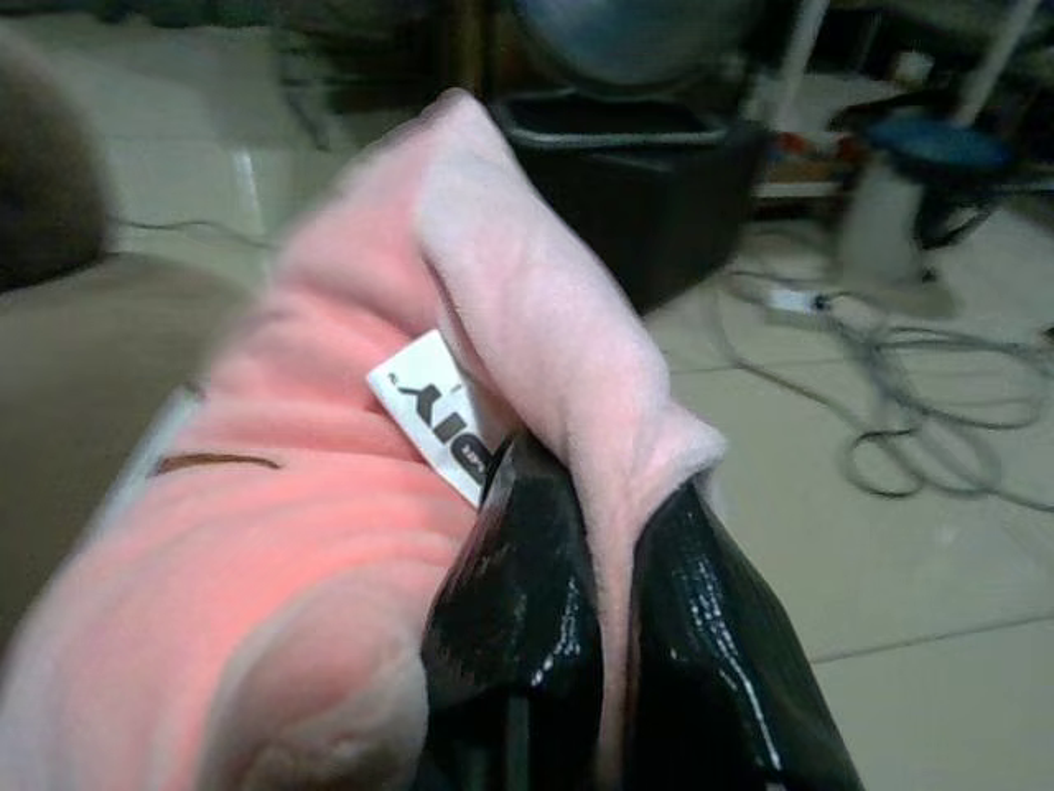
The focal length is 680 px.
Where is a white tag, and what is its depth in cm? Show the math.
Position in the image: (445, 412)
Endpoints: (415, 446), (483, 391)
Span in pixels = sqrt((483 - 415)**2 + (446 - 391)**2) = 87 px
True span ~ 1.4 cm
Distance = focal length * true span / span in pixels = 680 * 1.4 / 87 = 10.9 cm
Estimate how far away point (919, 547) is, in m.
1.00
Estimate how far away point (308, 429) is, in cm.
11.9
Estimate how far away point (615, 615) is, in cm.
6.4
